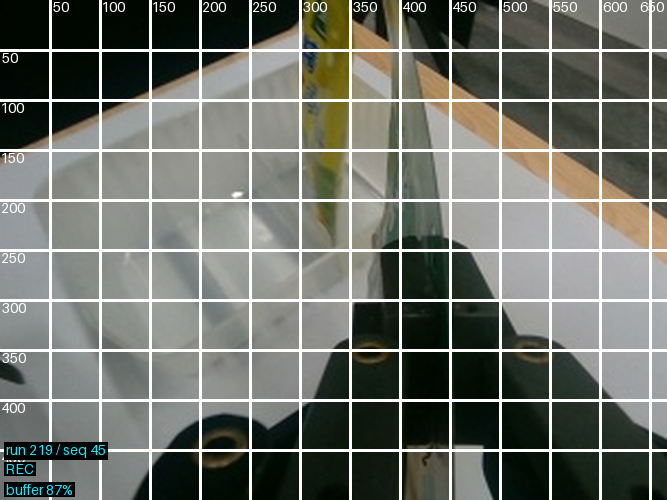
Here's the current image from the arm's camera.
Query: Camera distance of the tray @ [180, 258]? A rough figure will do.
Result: 391mm
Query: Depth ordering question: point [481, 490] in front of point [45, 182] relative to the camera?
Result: yep
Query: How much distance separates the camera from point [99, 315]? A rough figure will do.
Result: 275mm
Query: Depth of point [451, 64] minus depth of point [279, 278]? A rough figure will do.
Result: 1079mm
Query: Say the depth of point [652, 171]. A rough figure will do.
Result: 1232mm
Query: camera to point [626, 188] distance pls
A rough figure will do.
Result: 1205mm
